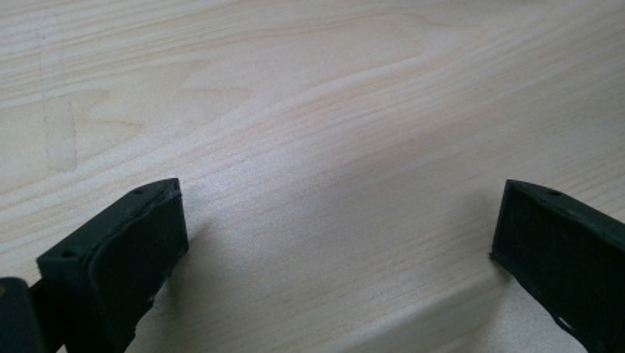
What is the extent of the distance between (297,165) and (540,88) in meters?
0.106

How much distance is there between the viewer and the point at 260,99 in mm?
127

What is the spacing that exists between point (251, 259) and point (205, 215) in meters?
0.022

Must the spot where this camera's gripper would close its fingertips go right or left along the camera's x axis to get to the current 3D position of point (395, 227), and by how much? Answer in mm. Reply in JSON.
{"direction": "right", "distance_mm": 18}

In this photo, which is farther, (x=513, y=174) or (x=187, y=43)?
(x=187, y=43)

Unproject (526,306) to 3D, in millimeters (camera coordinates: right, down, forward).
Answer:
(67, 40, 99)

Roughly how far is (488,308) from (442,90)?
8.2 cm

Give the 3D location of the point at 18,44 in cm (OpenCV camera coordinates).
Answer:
(-12.6, -5.7, 13.6)

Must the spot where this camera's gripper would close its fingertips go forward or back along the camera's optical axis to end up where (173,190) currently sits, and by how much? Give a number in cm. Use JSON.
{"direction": "back", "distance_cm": 3.3}

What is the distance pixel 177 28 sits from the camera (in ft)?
0.465

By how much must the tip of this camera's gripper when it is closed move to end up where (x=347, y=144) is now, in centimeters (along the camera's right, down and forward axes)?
(0.3, -1.9, 0.6)

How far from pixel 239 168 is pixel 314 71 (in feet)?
0.171

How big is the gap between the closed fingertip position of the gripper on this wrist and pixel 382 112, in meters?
0.039

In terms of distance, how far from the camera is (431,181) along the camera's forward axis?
0.114m

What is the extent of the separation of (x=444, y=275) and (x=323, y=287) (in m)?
0.039

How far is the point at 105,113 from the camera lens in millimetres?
123

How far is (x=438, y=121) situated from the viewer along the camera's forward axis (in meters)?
0.124

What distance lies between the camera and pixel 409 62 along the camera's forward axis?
135mm

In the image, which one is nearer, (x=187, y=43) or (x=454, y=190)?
(x=454, y=190)

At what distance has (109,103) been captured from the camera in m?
0.125

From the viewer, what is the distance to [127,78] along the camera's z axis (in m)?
0.130

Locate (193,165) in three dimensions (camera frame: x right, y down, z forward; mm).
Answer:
(-43, -4, 115)

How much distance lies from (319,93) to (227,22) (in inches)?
2.23

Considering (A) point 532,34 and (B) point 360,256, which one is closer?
(B) point 360,256

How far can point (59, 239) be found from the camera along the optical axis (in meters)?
0.101
